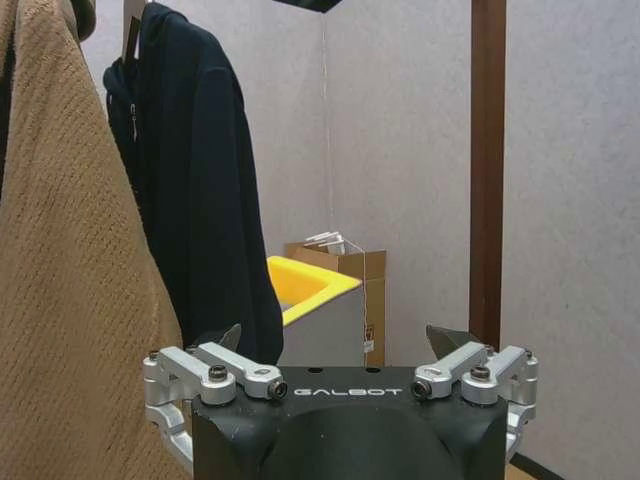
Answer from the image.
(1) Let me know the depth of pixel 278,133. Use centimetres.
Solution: 204.2
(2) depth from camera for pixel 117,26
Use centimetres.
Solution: 168.9
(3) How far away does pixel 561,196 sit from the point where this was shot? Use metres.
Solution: 1.107
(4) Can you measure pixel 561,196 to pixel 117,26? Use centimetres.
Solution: 184.5
